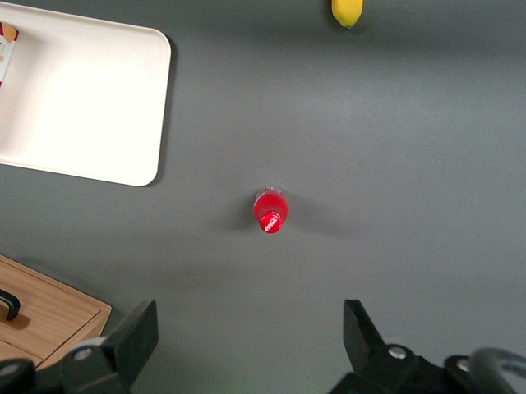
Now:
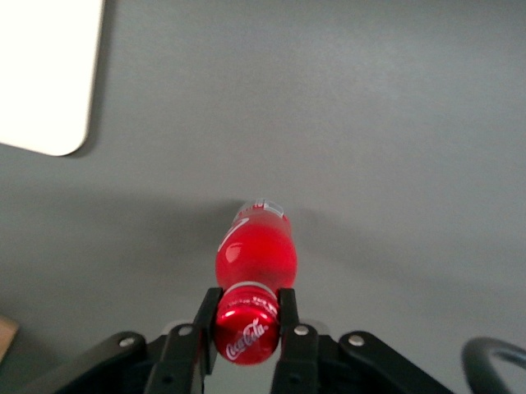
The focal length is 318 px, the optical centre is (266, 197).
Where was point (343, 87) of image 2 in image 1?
[320, 129]
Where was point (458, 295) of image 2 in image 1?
[412, 262]
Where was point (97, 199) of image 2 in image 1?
[164, 213]
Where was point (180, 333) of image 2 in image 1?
on the gripper
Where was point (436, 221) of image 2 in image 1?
[391, 212]
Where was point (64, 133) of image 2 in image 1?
[143, 172]
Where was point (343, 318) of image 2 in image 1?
[335, 284]
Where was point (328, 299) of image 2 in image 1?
[323, 271]
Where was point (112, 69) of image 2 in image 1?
[172, 129]
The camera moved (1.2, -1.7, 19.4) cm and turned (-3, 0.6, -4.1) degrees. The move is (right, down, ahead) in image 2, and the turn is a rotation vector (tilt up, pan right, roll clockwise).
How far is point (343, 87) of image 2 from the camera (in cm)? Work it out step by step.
Match in image 1: (320, 129)
Lens distortion: small
Without the rotation = (320, 129) rotated by (3, -0.6, 4.1) degrees = (323, 116)
Disparity in y = 116 - 87 = 29 px
Pixels from centre = 116 - 197 = -81 px
Depth = (focal length * move down - pixels from centre * move ahead) / disparity = (318 * (-1.7) - (-81) * 19.4) / 29 = (-540.6 - (-1571.4)) / 29 = 1030.8 / 29 = 35.5 cm
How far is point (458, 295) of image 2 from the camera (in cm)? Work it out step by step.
Match in image 1: (412, 262)
Lens distortion: small
Without the rotation = (412, 262) rotated by (3, -0.6, 4.1) degrees = (402, 255)
Disparity in x = 402 - 458 = -56 px
Pixels from centre = 402 - 266 = 136 px
Depth = (focal length * move right - pixels from centre * move ahead) / disparity = (318 * 1.2 - 136 * 19.4) / (-56) = (381.6 - 2638.4) / (-56) = -2256.8 / (-56) = 40.3 cm
